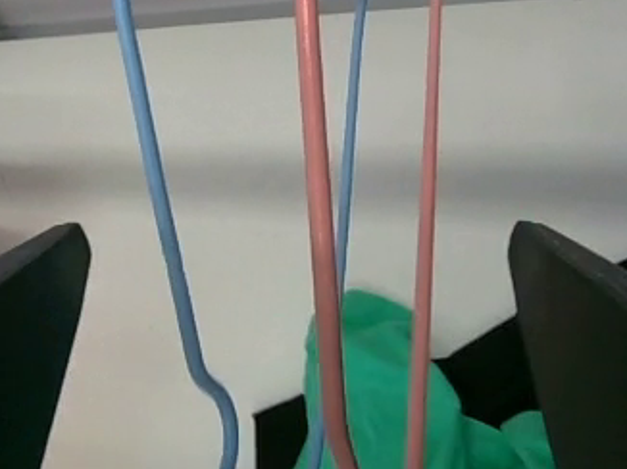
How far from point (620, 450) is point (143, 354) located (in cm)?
51.2

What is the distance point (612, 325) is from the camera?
0.351ft

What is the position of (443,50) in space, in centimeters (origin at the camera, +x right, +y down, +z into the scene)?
(10.7, -15.2, 61.0)

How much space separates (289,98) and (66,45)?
11.78 inches

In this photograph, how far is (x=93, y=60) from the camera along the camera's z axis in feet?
2.497

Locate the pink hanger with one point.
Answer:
(304,72)

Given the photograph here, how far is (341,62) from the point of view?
64.1cm

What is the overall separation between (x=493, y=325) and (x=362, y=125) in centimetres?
19.7

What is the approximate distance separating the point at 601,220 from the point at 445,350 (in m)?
0.136

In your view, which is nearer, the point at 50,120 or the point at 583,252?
the point at 583,252

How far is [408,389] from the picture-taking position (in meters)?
0.465

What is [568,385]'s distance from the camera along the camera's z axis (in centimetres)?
12.6

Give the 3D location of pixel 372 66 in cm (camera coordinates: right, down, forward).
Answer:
(5.0, -14.3, 62.9)

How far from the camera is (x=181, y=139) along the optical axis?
669 millimetres

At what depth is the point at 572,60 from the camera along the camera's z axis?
56.3 cm

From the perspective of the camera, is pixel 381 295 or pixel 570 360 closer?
pixel 570 360

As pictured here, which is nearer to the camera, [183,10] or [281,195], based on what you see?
[281,195]

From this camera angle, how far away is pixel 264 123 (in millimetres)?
642
